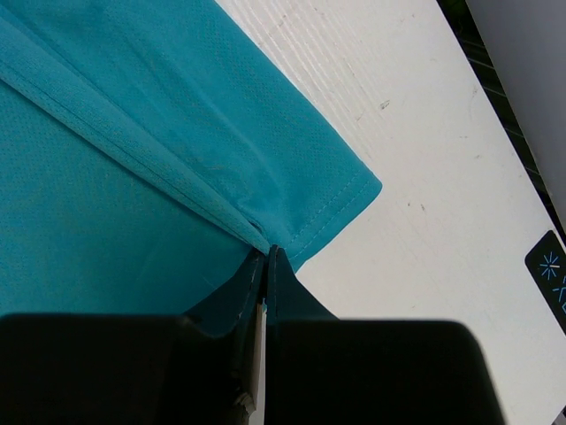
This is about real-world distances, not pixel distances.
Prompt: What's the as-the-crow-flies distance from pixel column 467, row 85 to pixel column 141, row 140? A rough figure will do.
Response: About 8 inches, straight-line.

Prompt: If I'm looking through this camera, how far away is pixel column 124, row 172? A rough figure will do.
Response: Looks like 6 inches.

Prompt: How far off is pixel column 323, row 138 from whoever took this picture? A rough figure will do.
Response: Around 7 inches.

